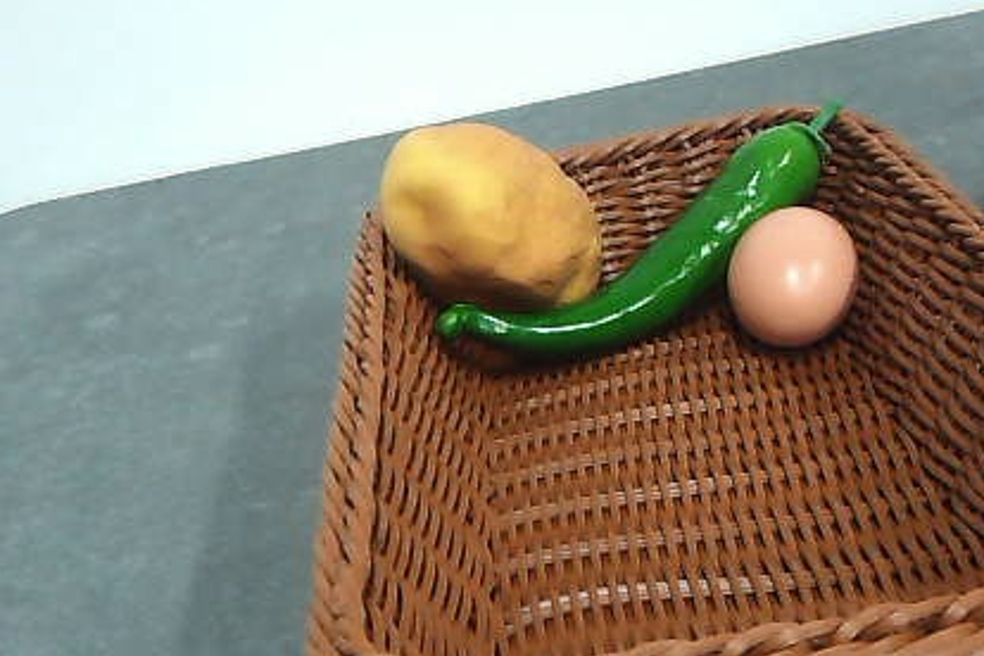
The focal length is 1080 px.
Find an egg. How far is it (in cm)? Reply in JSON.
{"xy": [790, 274], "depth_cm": 35.6}
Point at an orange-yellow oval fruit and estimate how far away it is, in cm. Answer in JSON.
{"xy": [488, 212], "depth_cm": 35.6}
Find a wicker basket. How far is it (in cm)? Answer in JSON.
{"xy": [431, 595], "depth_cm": 27.0}
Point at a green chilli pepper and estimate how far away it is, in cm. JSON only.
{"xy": [666, 262], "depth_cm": 39.0}
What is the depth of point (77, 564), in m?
0.362
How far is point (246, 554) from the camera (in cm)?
35.1
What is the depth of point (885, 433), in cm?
33.0
